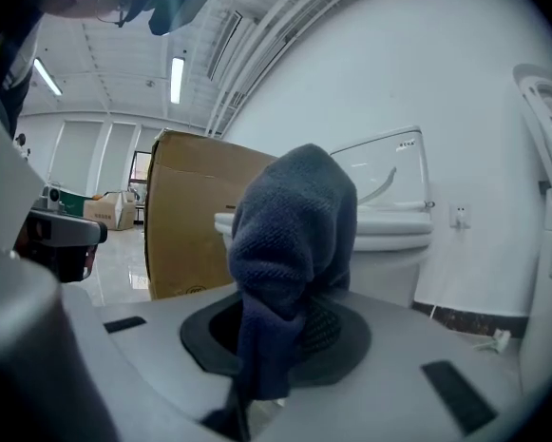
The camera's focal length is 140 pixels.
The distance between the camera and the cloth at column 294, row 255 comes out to 3 inches.
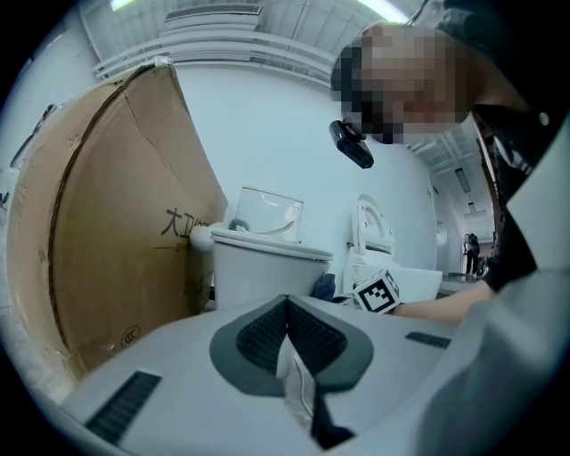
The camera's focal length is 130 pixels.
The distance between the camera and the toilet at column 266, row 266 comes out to 9 inches.
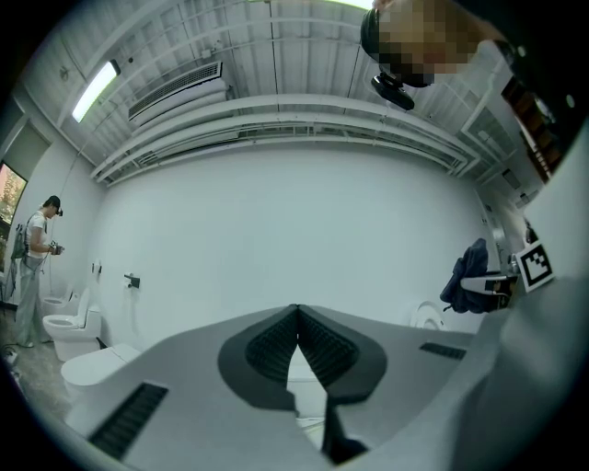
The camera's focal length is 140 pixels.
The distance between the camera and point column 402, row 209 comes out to 41 inches.
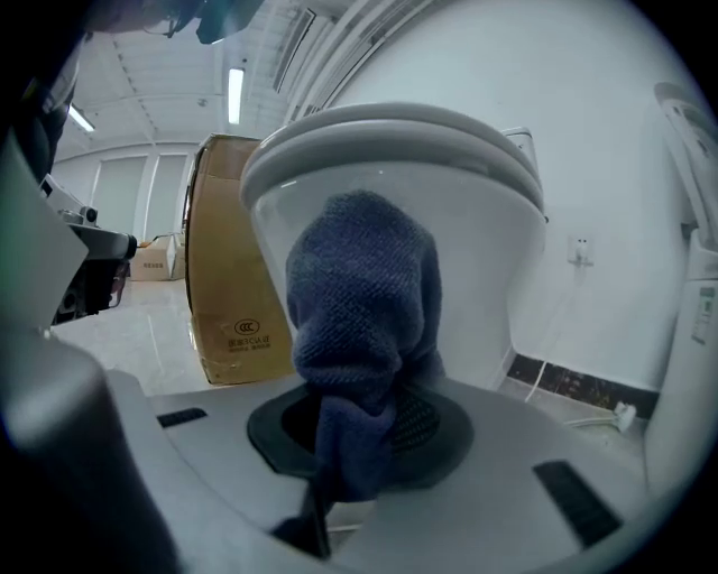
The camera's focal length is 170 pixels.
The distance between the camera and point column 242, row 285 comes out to 14 inches.
